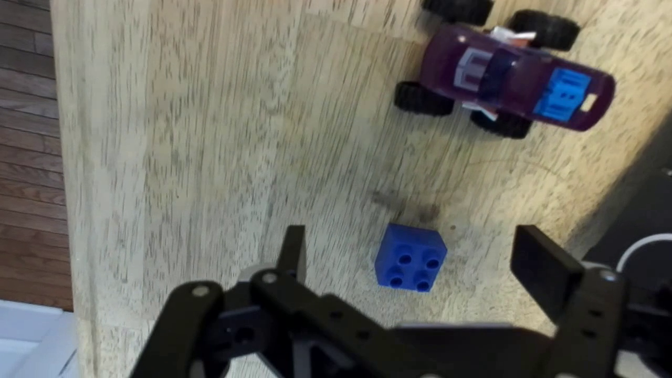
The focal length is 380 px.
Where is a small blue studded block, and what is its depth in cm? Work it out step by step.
Location: (411, 256)
Edge pixels: (377, 253), (442, 264)
Size in pixels = sqrt((442 - 377)^2 + (264 - 253)^2) = 66 px
Real size: about 3.7 cm
Distance = focal length * real size / size in pixels = 380 * 3.7 / 66 = 21.3 cm
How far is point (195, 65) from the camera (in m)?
0.178
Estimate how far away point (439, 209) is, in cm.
22.4
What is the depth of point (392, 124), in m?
0.197
